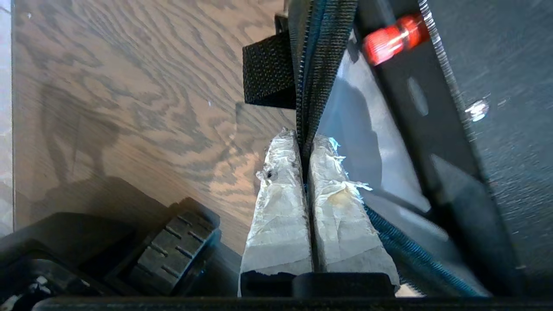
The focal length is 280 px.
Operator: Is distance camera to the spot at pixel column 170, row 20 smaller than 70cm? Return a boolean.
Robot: true
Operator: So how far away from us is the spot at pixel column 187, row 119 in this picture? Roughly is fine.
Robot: ~37cm
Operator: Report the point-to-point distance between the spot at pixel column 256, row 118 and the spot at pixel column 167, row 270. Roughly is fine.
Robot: ~20cm
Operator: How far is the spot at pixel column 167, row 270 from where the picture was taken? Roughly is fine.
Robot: ~32cm
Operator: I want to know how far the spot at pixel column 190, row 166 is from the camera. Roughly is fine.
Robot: ~40cm
